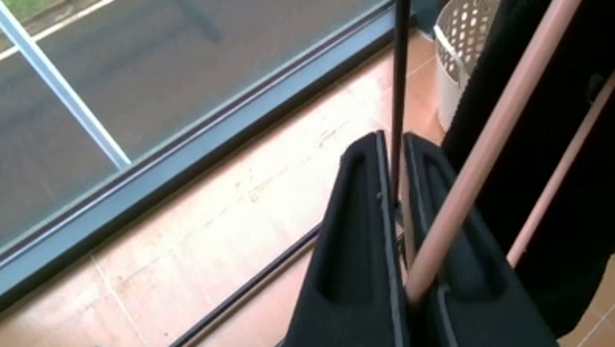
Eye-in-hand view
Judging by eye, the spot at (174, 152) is 1.41m from the camera.
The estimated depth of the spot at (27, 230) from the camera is 1.31m.
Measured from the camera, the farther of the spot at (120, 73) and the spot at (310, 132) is the spot at (310, 132).
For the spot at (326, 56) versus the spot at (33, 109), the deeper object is the spot at (326, 56).
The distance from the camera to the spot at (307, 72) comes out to 1.51m.
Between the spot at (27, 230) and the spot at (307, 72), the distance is 0.84m.
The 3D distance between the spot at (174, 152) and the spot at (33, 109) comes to 0.37m.
